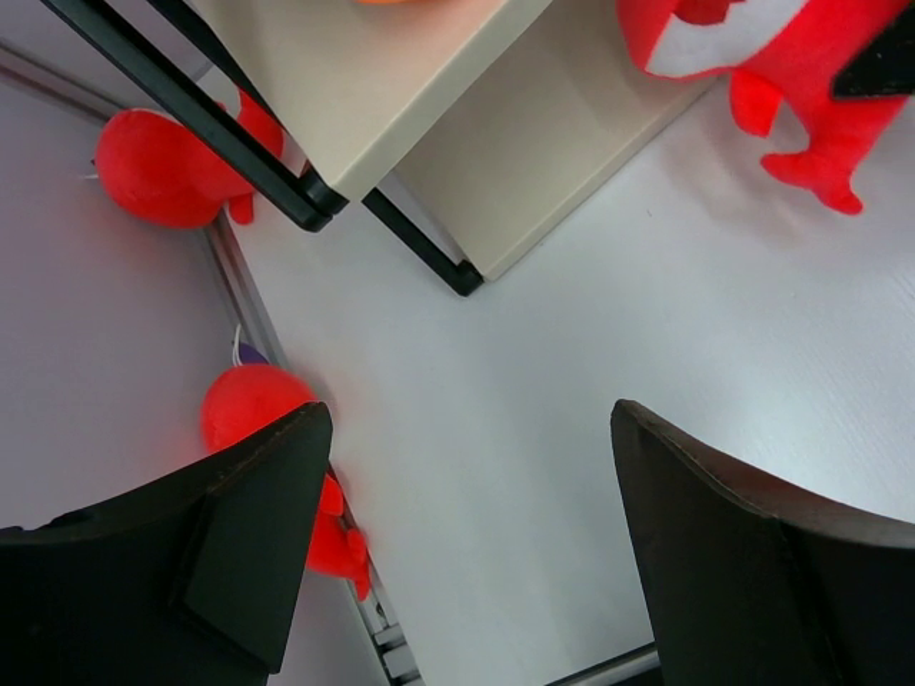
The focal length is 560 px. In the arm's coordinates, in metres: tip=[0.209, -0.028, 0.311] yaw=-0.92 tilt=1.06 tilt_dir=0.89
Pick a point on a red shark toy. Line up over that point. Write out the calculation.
Red shark toy: at (252, 393)
Where the gripper would land: (626, 418)
Error right in the picture: about -0.288 m
Error up in the picture: about 0.022 m
Picture right, in the arm's axes = (cos(yaw), sin(yaw)) = (cos(-0.92), sin(-0.92)) = (0.606, -0.796)
Picture up, in the arm's axes = (-sin(yaw), cos(yaw)) = (0.796, 0.606)
Move = error right * picture right + error up * picture up = -0.288 * (0.606, -0.796) + 0.022 * (0.796, 0.606) = (-0.157, 0.243) m
Target = tip + move = (0.209, -0.028) + (-0.157, 0.243) = (0.052, 0.215) m
Distance to move = sqrt((-0.157)^2 + 0.243^2) = 0.289 m
Lined up before moving (within 0.02 m)? 0.289 >= 0.02, so no
